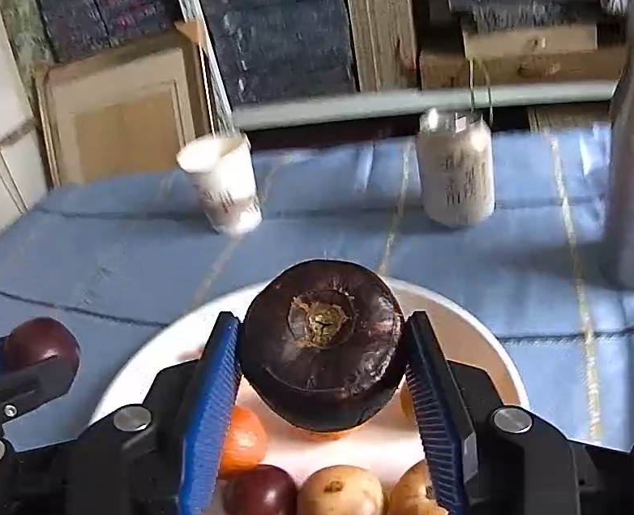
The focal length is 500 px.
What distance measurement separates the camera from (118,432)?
7.8 centimetres

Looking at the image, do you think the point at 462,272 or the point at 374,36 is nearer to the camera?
the point at 462,272

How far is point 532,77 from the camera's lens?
43.83 inches

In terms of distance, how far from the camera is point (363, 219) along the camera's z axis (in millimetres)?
475

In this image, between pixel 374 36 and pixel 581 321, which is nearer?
pixel 581 321

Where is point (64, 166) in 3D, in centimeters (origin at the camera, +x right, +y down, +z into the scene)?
(-83.0, -27.8, 147.1)

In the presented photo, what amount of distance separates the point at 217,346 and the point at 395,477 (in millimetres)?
191

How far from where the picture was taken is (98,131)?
1390 millimetres

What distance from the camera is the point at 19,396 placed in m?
0.170

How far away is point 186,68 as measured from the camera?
1.253m

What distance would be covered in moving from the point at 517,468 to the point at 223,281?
0.393 meters

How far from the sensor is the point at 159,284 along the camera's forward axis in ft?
1.522

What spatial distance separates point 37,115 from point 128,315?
141.6 centimetres

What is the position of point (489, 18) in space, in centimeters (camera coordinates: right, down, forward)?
(42.1, -57.1, 106.1)

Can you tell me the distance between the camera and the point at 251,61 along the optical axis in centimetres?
131.1

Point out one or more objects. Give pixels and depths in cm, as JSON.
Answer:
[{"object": "rough dark brown fruit", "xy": [323, 345], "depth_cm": 11.4}]

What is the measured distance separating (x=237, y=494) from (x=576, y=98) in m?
1.240

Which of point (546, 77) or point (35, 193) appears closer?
point (546, 77)
